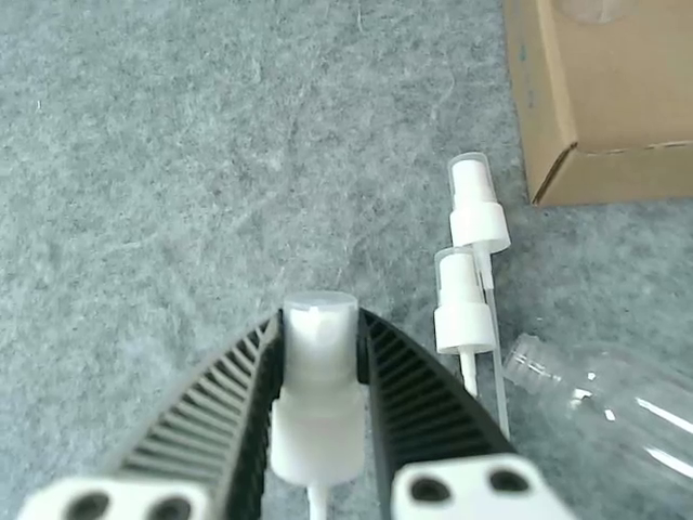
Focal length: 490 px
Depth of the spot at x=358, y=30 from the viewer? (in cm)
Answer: 26.6 cm
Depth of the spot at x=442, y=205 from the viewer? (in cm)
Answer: 22.8 cm
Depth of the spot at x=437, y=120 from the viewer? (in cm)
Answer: 24.1 cm
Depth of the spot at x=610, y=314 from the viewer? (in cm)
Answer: 20.2 cm
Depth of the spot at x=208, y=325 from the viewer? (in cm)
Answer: 22.3 cm
